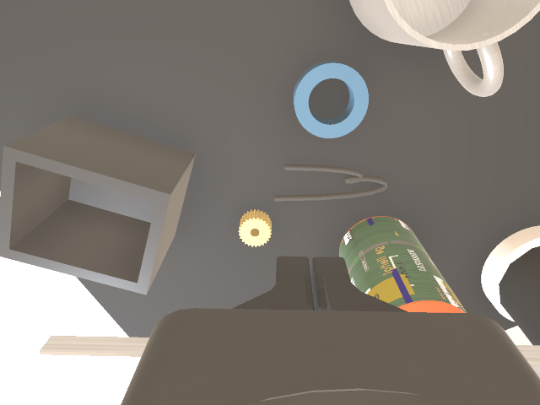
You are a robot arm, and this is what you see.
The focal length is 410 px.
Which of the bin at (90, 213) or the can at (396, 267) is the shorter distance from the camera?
The can
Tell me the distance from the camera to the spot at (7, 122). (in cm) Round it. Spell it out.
Thirty-one centimetres
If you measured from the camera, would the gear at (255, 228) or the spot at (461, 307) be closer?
The spot at (461, 307)
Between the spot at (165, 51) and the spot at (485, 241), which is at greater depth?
The spot at (485, 241)
